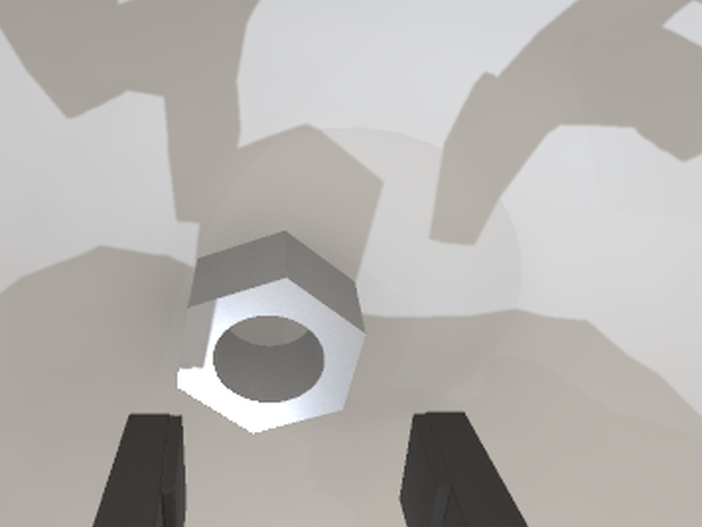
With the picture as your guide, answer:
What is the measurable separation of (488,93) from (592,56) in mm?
17

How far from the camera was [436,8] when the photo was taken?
0.092 meters

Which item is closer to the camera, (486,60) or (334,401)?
(486,60)

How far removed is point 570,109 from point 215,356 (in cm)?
7.5

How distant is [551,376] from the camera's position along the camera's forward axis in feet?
0.471

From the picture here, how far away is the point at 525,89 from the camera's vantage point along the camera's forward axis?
0.106 metres

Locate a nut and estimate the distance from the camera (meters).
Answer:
(271, 370), 0.130 meters

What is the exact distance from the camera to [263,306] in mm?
110

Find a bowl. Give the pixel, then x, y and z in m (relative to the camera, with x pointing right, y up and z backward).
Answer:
(211,60), at (-0.022, 0.032, -0.095)

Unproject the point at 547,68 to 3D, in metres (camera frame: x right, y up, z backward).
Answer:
(0.029, 0.030, -0.101)

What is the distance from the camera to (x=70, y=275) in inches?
4.50

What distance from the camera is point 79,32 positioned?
7.6 centimetres

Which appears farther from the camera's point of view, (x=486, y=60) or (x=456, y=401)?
(x=456, y=401)

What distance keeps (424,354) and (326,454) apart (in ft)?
0.115

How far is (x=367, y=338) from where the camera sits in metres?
0.138

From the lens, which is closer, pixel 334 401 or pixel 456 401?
pixel 334 401

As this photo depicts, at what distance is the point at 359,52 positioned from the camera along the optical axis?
0.331 feet

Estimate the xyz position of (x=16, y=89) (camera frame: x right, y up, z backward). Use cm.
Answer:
(-4.5, 2.3, -7.9)

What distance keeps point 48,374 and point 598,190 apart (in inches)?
4.28
